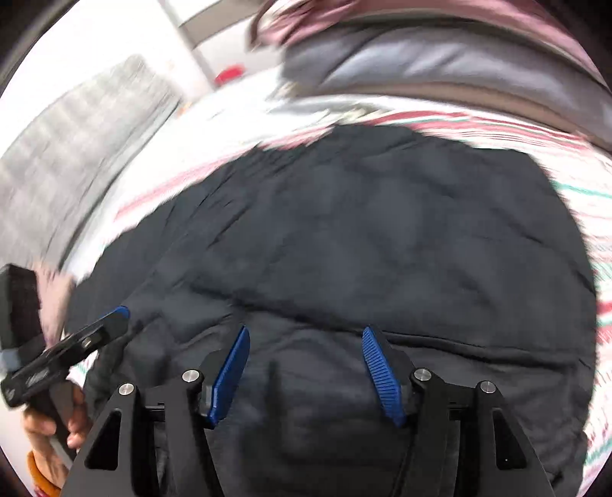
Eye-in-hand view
> Camera-to-point at (270, 400) range?
4.5 in
> Camera-to-point at (223, 401) range?
2.6 in
> Camera-to-point at (458, 296) range?
4.5 in
> Camera-to-point at (471, 295) range?
4.4 in
> Camera-to-point at (507, 263) range?
4.3 in
> Camera-to-point at (187, 153) range?
20.3 in
> Estimate the camera's range to the point at (429, 255).
5.1 in
